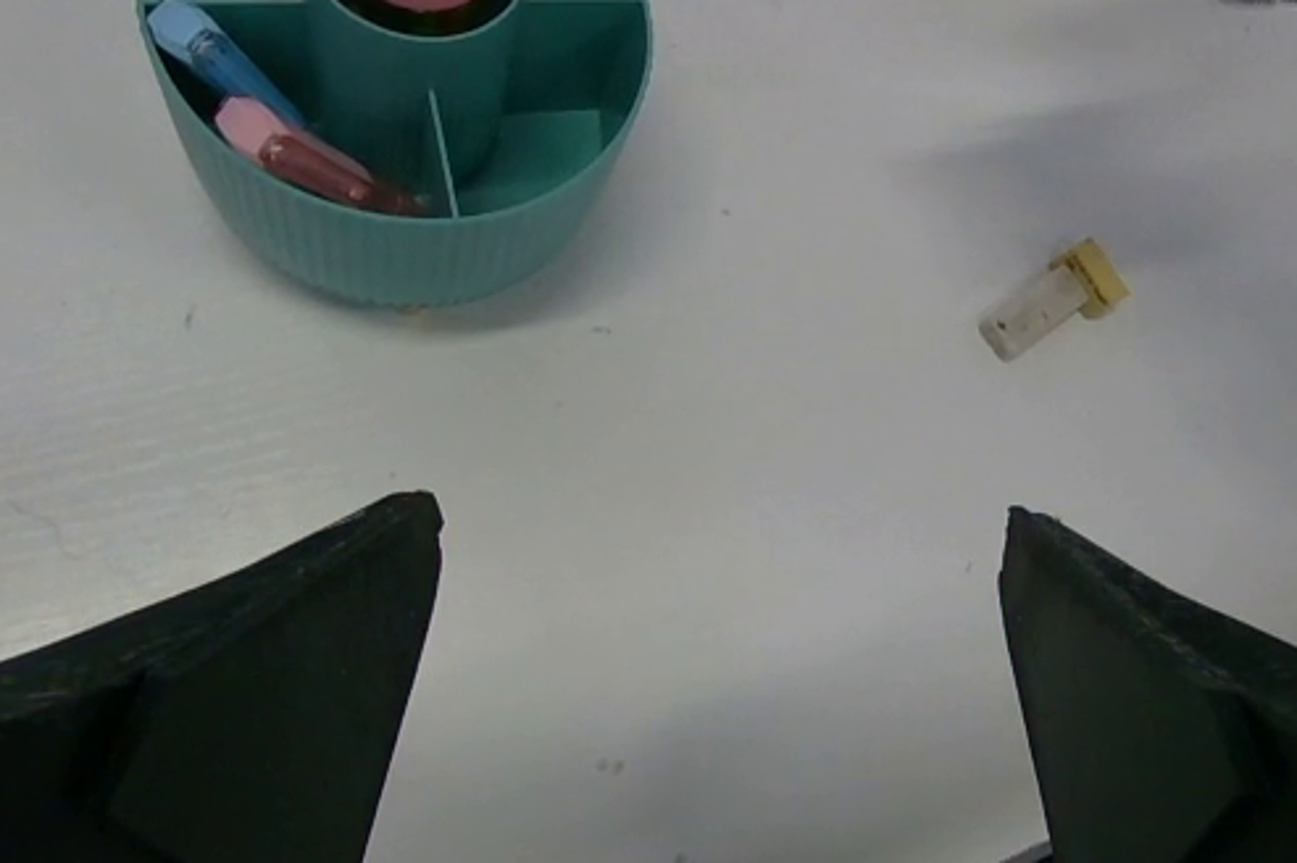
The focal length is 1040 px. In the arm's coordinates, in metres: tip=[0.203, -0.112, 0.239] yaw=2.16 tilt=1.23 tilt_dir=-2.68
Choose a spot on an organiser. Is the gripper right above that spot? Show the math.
Organiser: at (572, 59)
Going straight down, the gripper lands at: (513, 661)
Gap right in the image ≈ -0.006 m, after correcting for the viewing angle (in raw pixels, the point is right of the landing spot)
Gap up in the image ≈ 0.196 m
Image right, in the arm's axes = (cos(yaw), sin(yaw)) = (cos(2.16), sin(2.16)) = (-0.556, 0.831)
Image up, in the arm's axes = (-sin(yaw), cos(yaw)) = (-0.831, -0.556)
Move = gap right × image right + gap up × image up = -0.006 × (-0.556, 0.831) + 0.196 × (-0.831, -0.556) = (-0.160, -0.114) m
Goal = tip + move = (0.203, -0.112) + (-0.160, -0.114) = (0.043, -0.226) m
Distance to move = √((-0.160)² + (-0.114)²) = 0.196 m
Lined up (within 0.02 m)? 0.196 ≥ 0.02, so no
